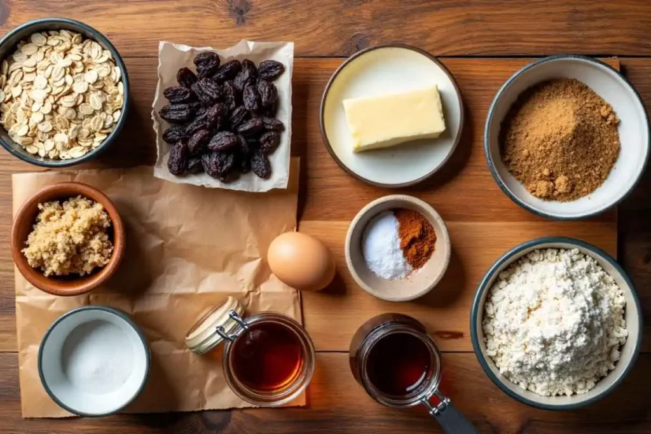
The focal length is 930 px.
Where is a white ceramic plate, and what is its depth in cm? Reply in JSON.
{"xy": [385, 81], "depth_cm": 81.5}
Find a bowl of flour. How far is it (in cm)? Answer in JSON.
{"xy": [556, 323], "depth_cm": 75.4}
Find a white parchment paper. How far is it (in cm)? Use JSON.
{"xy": [283, 113], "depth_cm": 81.1}
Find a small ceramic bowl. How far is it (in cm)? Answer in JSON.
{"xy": [625, 350], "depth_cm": 78.3}
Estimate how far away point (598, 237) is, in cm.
82.1
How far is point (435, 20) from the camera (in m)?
0.824
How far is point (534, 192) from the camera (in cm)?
79.9
